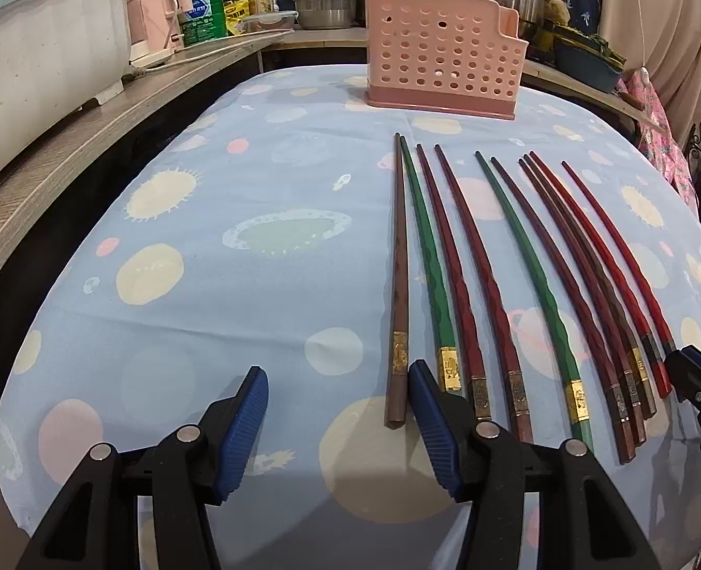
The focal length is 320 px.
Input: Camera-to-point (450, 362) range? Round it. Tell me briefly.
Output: I'd say 12 centimeters.
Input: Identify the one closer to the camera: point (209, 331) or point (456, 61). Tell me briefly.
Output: The nearer one is point (209, 331).
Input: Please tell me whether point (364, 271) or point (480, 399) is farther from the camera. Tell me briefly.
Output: Point (364, 271) is more distant.
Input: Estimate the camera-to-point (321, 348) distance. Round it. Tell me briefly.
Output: Roughly 13 centimeters from the viewpoint.
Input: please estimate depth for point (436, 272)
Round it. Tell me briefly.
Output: Close to 16 centimeters.
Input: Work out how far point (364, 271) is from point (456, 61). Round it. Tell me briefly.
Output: 28 centimeters or so.
